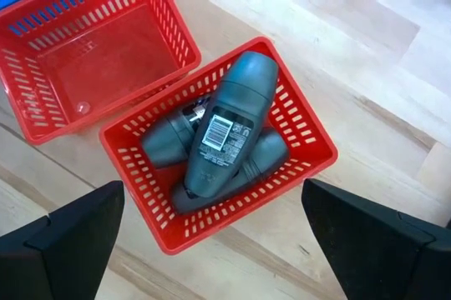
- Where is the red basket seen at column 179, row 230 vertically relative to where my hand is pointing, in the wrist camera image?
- Down by 3.4 in.
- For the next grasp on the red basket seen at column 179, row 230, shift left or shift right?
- Left.
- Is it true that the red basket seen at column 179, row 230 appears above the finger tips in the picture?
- No.
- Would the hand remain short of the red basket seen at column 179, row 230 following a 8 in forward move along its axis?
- No.
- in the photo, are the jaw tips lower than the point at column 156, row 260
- No.
